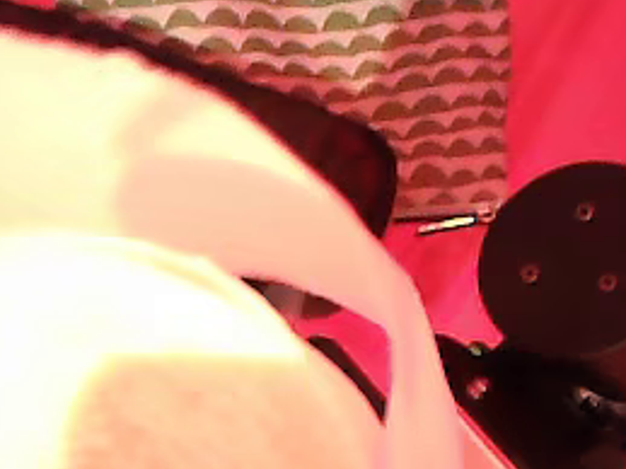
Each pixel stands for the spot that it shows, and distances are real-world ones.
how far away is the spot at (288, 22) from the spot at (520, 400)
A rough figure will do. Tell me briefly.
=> approx 0.29 metres
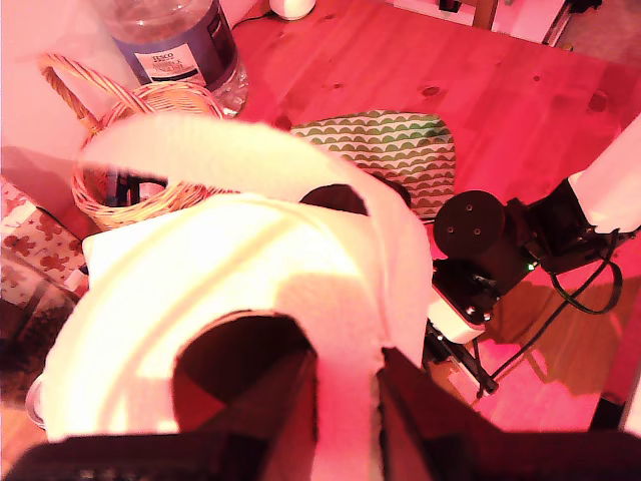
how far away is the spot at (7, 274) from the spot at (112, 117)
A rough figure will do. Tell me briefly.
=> approx 0.23 metres
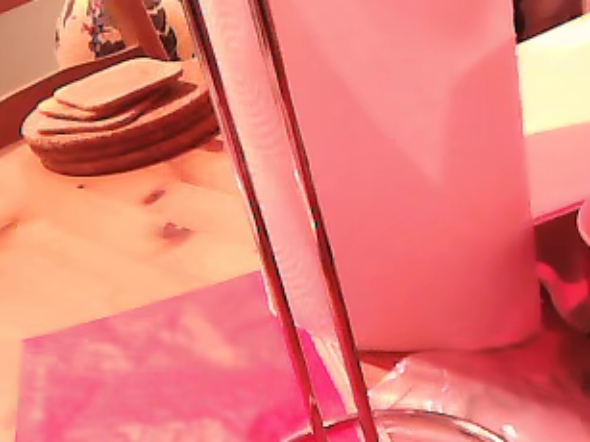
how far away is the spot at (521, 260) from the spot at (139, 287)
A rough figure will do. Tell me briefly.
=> approx 0.26 metres
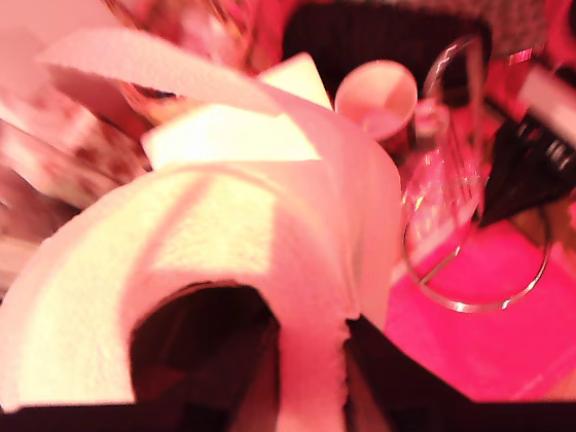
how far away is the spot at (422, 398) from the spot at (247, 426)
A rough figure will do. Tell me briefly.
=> approx 0.03 metres
